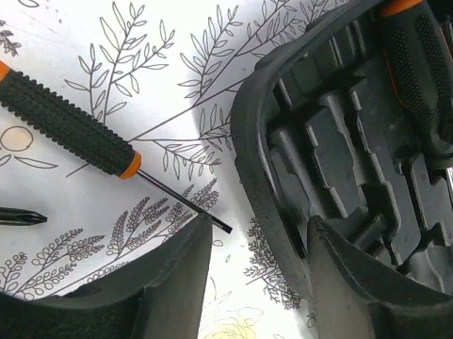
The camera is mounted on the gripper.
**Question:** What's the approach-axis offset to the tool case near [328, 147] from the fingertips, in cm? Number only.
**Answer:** 2.8

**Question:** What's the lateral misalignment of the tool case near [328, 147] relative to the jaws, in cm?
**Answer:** right: 3.0

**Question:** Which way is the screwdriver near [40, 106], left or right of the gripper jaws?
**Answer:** left

